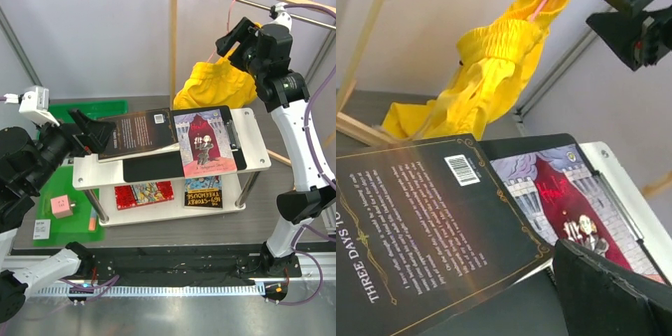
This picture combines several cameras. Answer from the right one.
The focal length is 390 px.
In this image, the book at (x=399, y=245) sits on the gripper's left.
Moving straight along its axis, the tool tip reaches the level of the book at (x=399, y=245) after 2.6 inches.
